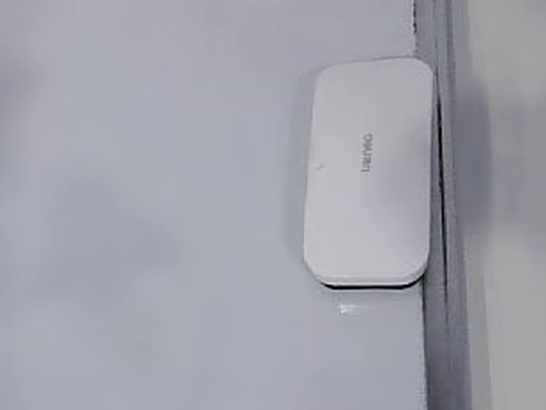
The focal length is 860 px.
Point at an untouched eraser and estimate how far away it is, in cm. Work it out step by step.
Pixel: (371, 168)
Opposite edges: (306, 171), (431, 174)
Size in pixels = sqrt((431 - 306)^2 + (174 - 171)^2) = 125 px
True size: about 6.3 cm
Distance from the camera = focal length * true size / size in pixels = 860 * 6.3 / 125 = 43.3 cm
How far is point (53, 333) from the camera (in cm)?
47.4
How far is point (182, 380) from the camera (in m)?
0.445
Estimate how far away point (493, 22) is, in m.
0.492
